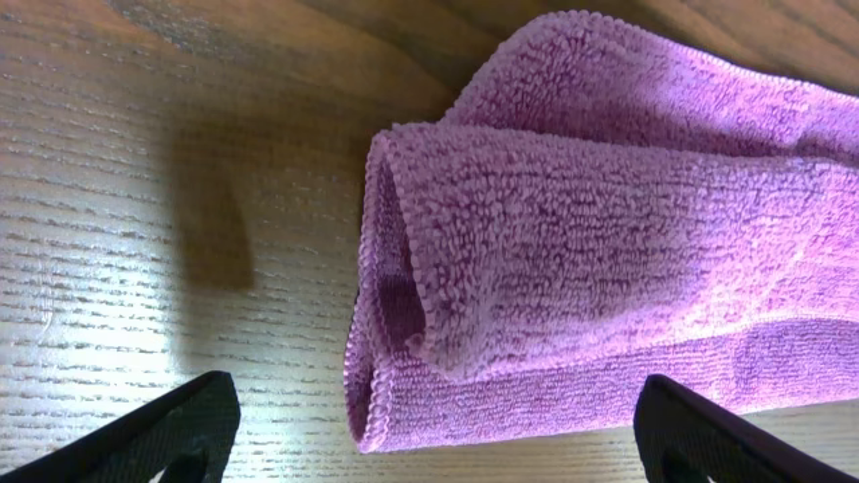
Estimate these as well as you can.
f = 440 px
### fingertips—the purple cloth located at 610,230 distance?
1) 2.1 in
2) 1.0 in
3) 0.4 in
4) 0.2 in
1

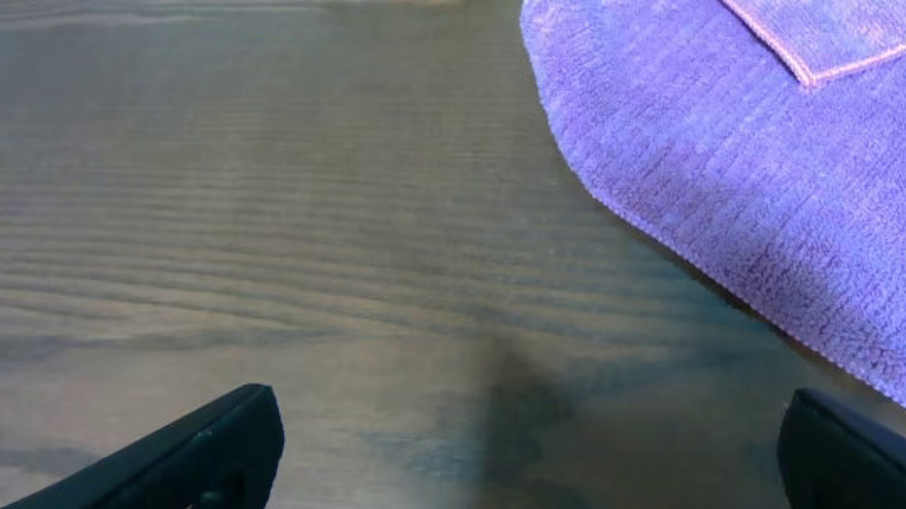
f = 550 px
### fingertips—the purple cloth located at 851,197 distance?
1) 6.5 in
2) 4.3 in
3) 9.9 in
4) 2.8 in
1

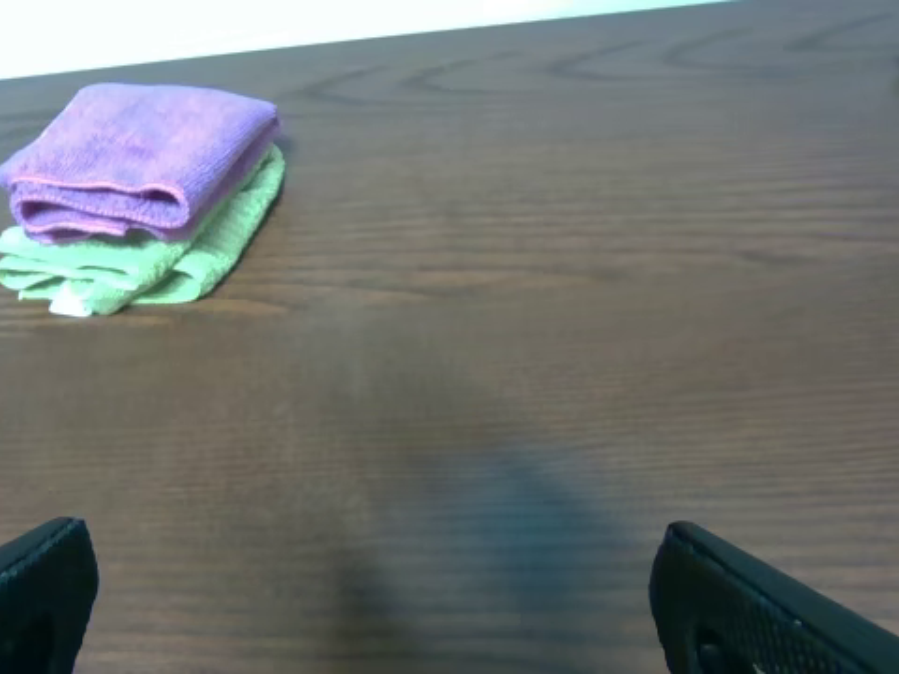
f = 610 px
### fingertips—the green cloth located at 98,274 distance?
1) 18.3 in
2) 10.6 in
2

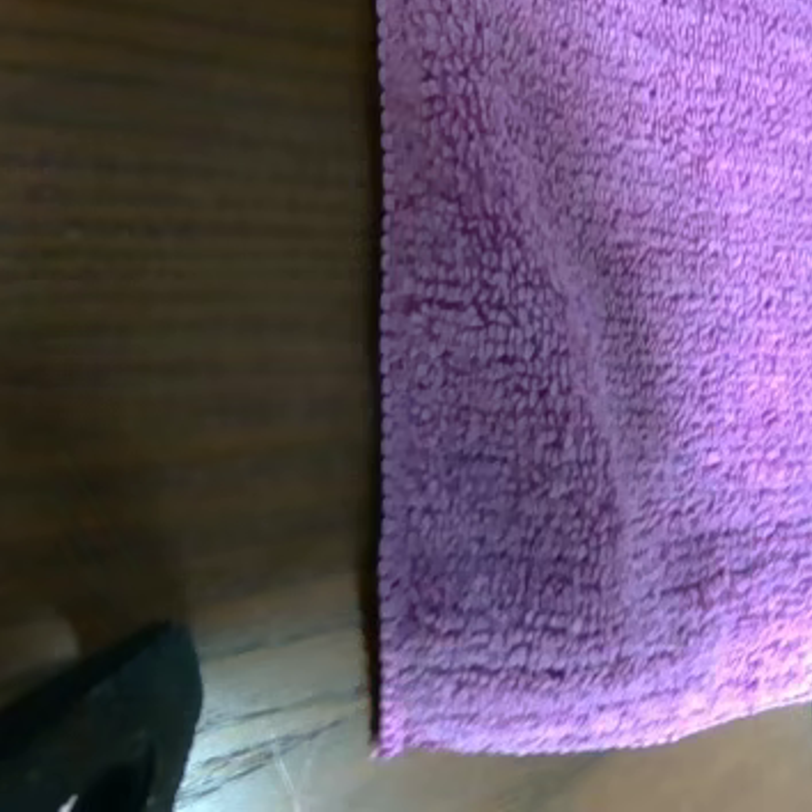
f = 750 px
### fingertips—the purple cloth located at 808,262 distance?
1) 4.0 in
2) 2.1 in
1

